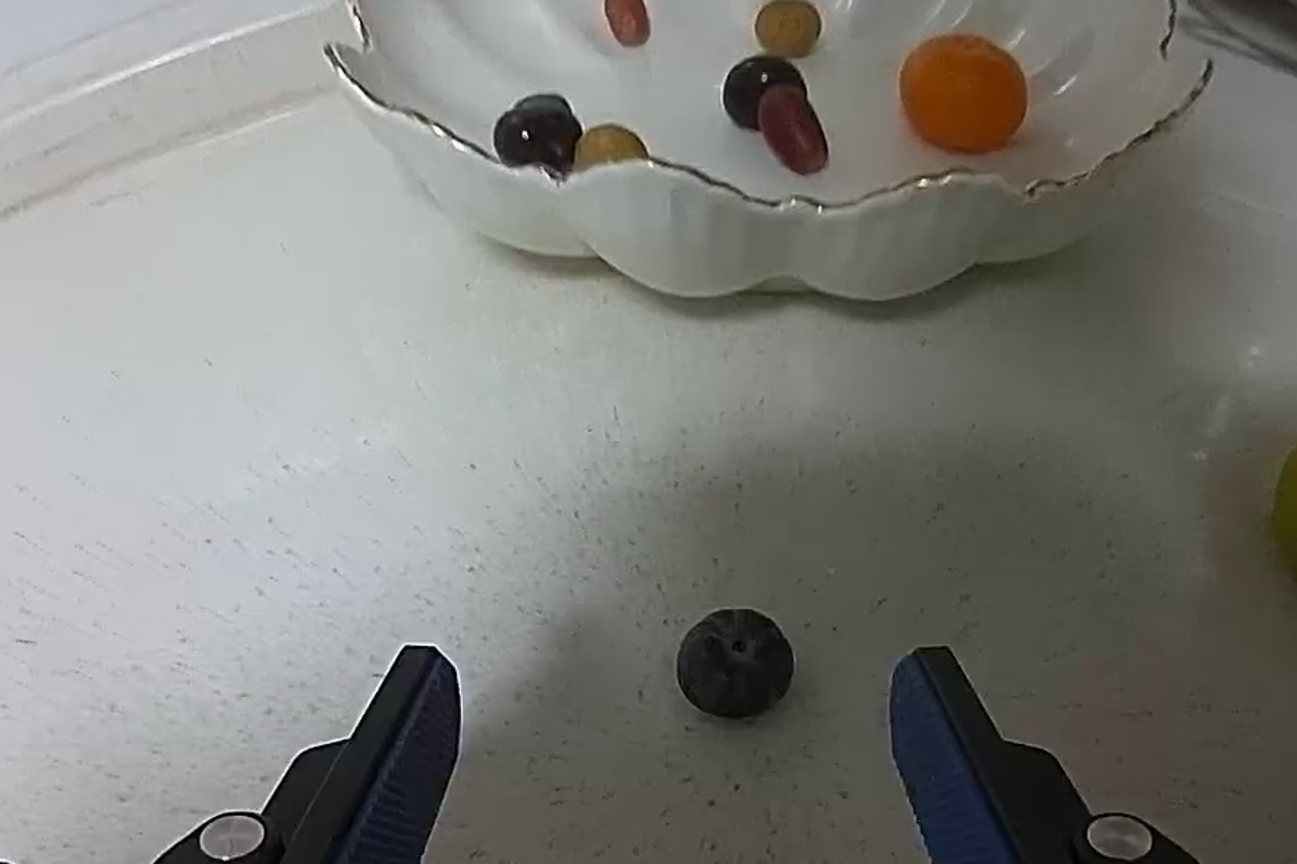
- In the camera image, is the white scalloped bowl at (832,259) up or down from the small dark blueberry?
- Up
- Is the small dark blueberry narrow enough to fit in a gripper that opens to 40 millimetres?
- Yes
